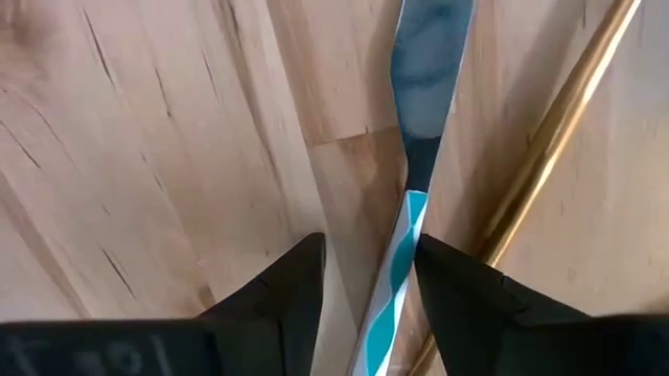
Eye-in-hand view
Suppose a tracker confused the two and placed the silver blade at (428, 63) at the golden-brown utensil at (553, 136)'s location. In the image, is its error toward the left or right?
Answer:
right
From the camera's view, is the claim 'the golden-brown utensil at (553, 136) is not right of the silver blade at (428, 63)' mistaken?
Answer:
yes
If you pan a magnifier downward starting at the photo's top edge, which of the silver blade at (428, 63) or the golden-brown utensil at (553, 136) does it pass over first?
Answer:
the silver blade
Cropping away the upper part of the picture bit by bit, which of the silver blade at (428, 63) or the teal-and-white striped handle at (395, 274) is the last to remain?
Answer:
the teal-and-white striped handle
